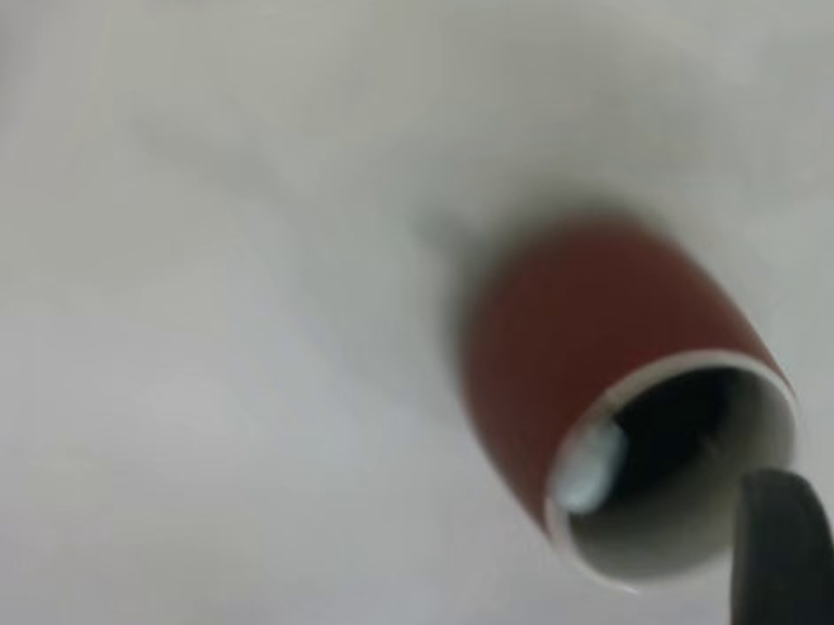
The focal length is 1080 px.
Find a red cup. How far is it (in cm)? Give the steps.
Position in the image: (599, 331)
Edge pixels: (511, 487), (737, 310)
Span in pixels = √((737 - 511)² + (487 - 310)²) = 287 px
Actual span ≈ 8.8 cm
Depth = focal length × actual span / span in pixels = 1080 × 8.8 / 287 = 33.1 cm
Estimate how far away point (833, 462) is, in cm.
45.4
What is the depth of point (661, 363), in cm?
29.4
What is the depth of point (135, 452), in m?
0.349
